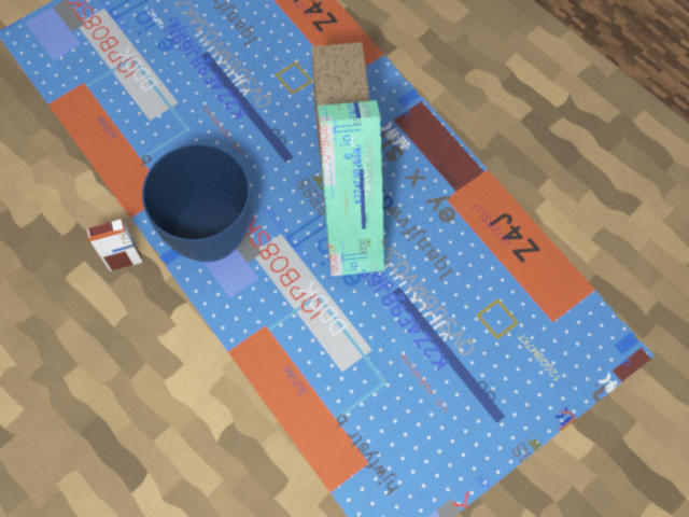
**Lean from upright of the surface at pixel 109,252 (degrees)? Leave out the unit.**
0

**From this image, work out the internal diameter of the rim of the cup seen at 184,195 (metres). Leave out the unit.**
0.088

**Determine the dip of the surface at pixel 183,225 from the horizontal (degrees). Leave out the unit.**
0

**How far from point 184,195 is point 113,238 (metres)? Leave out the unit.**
0.094

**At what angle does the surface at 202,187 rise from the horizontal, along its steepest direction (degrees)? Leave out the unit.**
74

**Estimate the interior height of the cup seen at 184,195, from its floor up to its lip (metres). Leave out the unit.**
0.083

